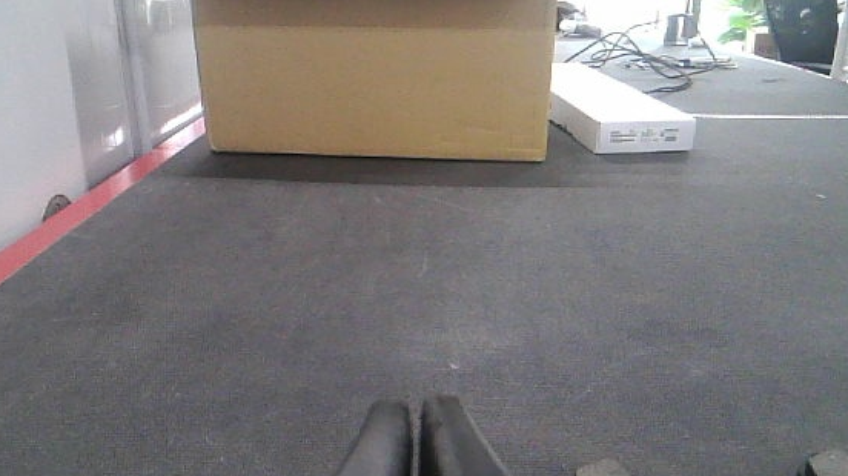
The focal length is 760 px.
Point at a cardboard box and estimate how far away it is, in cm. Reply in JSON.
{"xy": [406, 59], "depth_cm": 95.7}
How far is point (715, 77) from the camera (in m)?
1.74
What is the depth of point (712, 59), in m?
1.97
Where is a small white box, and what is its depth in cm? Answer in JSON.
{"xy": [604, 112], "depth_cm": 107.9}
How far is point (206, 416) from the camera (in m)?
0.45
